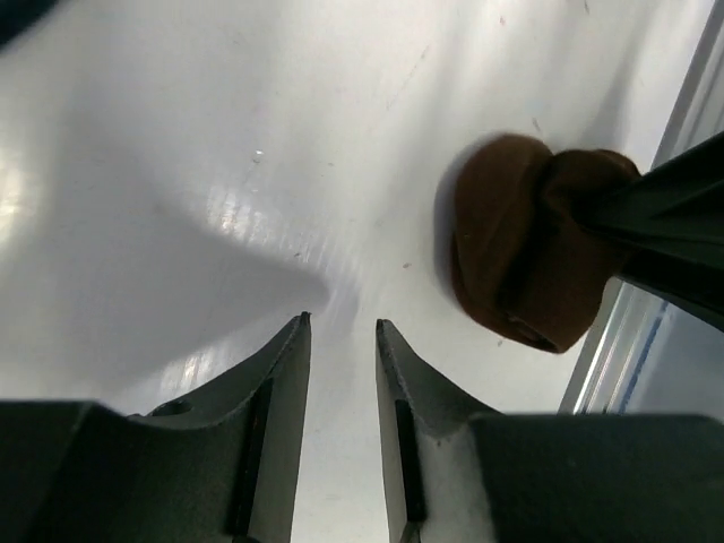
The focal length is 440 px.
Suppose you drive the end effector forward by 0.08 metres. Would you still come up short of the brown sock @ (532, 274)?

nope

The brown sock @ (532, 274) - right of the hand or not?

yep

